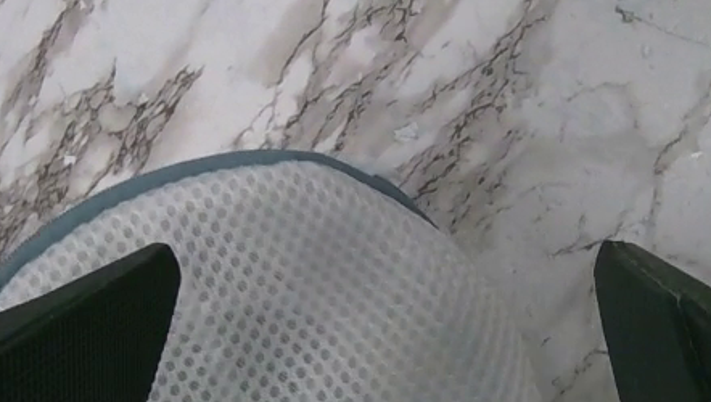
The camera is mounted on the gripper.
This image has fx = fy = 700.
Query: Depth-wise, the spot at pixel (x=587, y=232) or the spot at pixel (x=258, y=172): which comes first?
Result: The spot at pixel (x=258, y=172).
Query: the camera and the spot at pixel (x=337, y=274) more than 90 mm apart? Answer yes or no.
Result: Yes.
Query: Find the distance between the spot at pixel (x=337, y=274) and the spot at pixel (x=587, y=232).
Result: 119 mm.
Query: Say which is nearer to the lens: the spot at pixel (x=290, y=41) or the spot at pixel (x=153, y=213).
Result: The spot at pixel (x=153, y=213).
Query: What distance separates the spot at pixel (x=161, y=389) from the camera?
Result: 174 mm.
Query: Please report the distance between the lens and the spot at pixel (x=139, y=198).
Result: 184 mm.
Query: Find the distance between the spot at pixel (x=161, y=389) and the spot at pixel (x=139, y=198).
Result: 48 mm.
